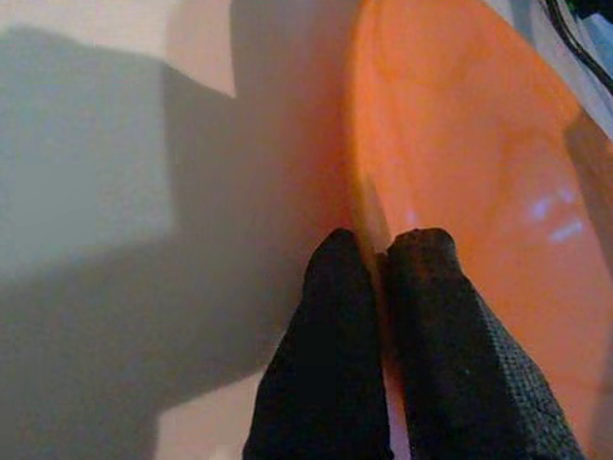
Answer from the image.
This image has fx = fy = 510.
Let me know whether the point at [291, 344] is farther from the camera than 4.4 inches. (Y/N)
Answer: N
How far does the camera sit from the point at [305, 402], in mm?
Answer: Somewhere near 61 millimeters.
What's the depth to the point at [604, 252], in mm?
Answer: Somewhere near 208 millimeters.
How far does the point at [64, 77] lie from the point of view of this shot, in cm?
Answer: The depth is 9 centimeters.
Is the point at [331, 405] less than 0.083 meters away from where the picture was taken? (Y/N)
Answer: Y
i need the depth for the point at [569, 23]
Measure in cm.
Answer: Approximately 33 centimeters.
